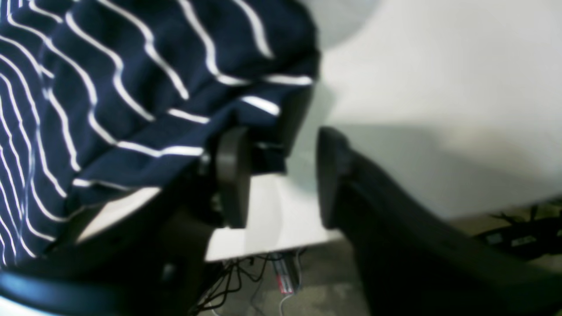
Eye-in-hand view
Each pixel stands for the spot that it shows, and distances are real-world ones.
- how far the spot at (422, 48) from the spot at (294, 242)
- 4.3 inches or so.
- how far the spot at (65, 230) from the spot at (220, 66)
- 6.1 inches or so.
- how far the spot at (130, 113) from the spot at (427, 59)
- 6.0 inches or so.
- How much distance separates the camera from the spot at (294, 242)?
- Roughly 5.1 inches from the viewpoint.
- In this picture, how far from the camera is the spot at (220, 66)?
- Close to 4.6 inches.
